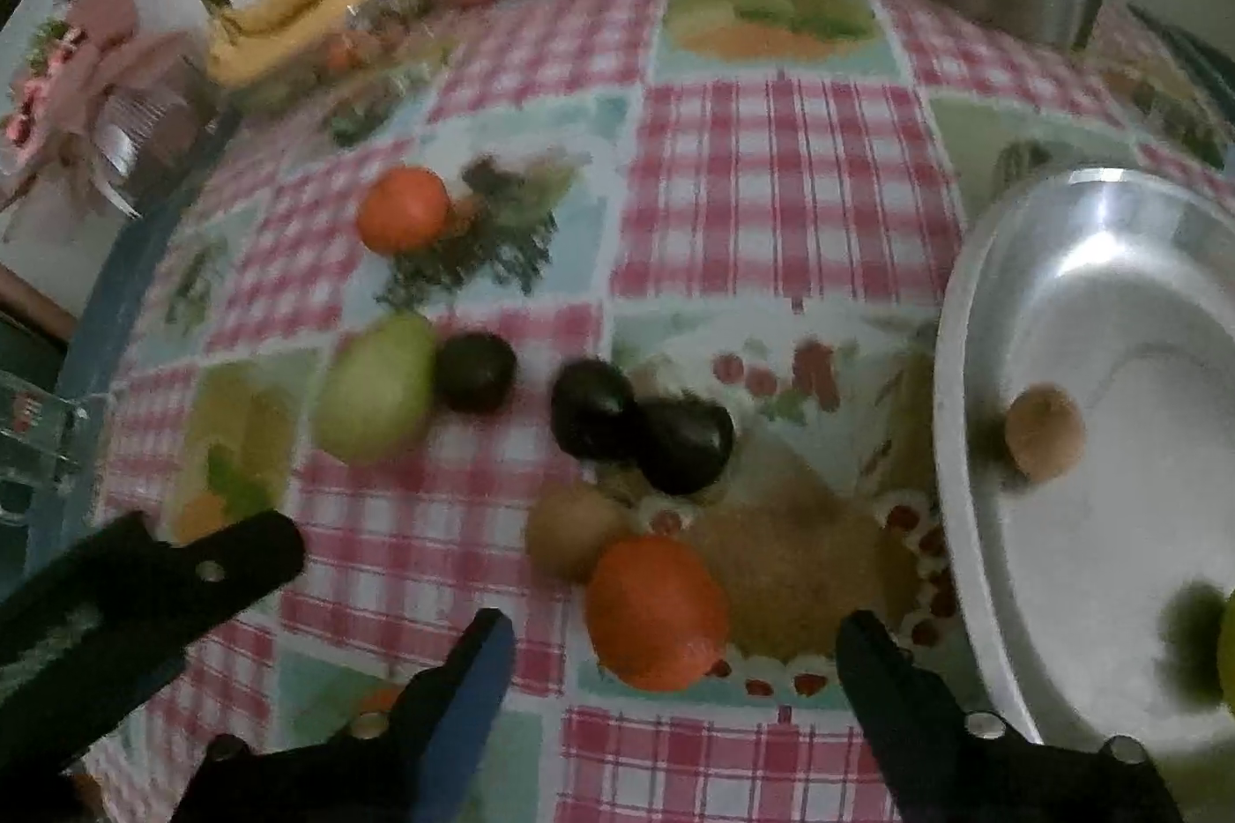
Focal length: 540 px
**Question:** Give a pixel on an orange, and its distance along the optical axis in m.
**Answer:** (658,614), 0.112 m

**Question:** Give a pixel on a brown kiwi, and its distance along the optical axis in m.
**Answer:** (576,530), 0.131 m

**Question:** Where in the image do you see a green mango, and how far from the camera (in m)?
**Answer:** (375,388), 0.141 m

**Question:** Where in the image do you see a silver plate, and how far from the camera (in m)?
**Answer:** (964,364), 0.114 m

